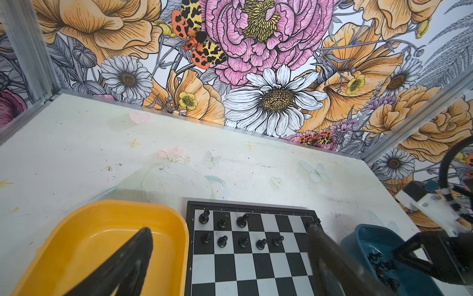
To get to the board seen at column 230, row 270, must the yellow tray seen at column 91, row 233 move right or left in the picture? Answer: Right
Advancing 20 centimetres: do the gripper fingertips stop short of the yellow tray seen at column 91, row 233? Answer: No
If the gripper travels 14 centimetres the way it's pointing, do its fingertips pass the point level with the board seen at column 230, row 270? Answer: Yes
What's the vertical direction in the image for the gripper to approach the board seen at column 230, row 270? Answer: Down
